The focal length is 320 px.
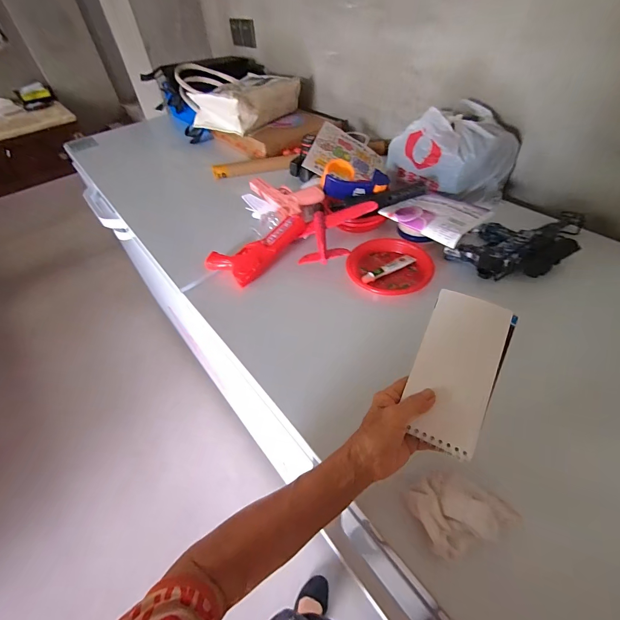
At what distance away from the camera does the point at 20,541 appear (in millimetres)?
1248

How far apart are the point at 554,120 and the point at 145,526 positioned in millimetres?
2049

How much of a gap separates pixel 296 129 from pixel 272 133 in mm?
76

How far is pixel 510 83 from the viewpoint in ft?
2.335

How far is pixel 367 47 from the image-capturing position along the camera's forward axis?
3.134 feet

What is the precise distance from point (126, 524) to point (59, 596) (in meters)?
0.291

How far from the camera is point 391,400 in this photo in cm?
34.9

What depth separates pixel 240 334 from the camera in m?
0.619

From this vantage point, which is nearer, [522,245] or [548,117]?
[522,245]

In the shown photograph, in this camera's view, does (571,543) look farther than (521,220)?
No

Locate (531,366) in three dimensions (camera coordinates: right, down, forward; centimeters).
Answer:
(37.7, 9.7, 54.4)

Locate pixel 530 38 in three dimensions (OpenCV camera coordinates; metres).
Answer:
(0.451, -0.557, 0.653)

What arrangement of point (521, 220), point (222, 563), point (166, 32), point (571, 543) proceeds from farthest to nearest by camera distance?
point (166, 32), point (521, 220), point (571, 543), point (222, 563)

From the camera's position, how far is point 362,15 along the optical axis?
919 mm

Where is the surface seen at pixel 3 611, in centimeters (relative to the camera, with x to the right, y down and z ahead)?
(-111.2, 109.5, 115.7)

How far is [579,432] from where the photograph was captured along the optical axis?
1.526 feet

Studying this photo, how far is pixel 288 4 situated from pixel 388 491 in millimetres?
1700

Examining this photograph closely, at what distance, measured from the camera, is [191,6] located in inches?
55.67

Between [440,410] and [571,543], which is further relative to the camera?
[571,543]

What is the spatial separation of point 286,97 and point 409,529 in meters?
1.195

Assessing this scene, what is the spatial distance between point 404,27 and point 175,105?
2.896 feet

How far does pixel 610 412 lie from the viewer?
435 millimetres

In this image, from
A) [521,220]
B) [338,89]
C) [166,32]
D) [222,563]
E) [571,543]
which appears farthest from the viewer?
[166,32]
